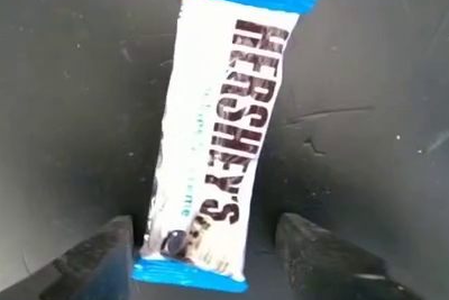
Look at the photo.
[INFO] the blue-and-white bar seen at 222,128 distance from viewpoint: 94 millimeters
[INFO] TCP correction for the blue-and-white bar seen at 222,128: 1 millimeter to the right, 32 millimeters up
